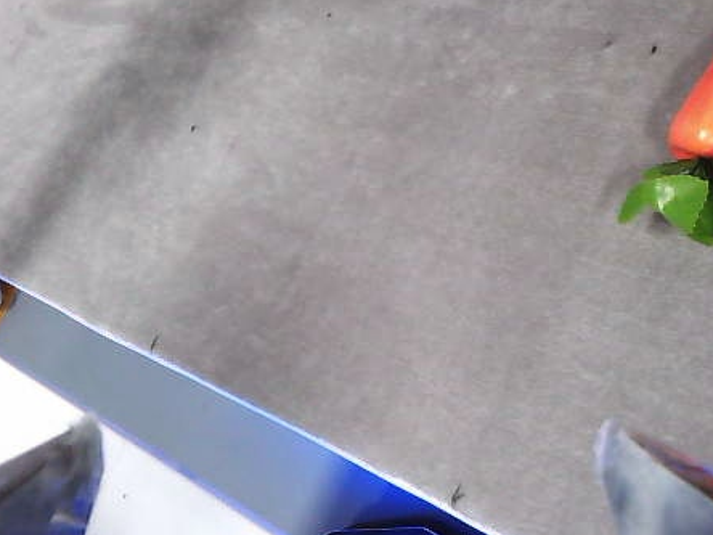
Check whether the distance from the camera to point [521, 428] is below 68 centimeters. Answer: yes
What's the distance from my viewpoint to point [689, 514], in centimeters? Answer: ~10.4 centimeters
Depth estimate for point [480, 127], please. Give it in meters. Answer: ~0.408 meters
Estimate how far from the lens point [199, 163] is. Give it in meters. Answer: ~0.499 meters
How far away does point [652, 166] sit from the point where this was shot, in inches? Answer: ~14.0 inches
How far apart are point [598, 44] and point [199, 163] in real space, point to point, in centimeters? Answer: ~26.2 centimeters
